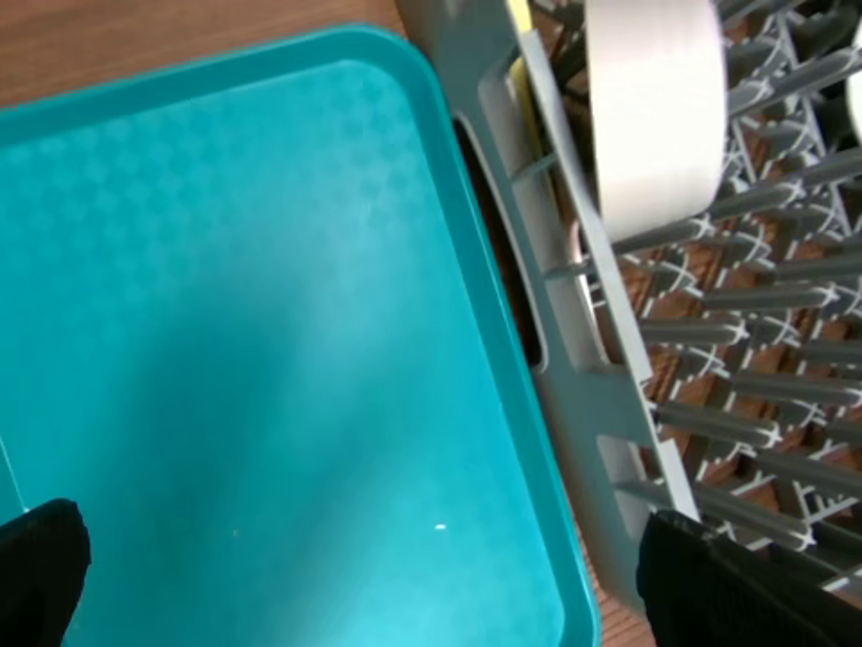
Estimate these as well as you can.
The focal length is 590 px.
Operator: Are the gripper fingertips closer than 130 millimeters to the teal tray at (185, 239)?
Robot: no
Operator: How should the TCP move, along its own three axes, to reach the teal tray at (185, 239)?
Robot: 98 millimeters to the left, then 28 millimeters down, then 240 millimeters forward
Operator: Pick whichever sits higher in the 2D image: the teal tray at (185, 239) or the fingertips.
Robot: the teal tray at (185, 239)
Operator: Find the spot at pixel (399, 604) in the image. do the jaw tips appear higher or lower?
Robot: higher
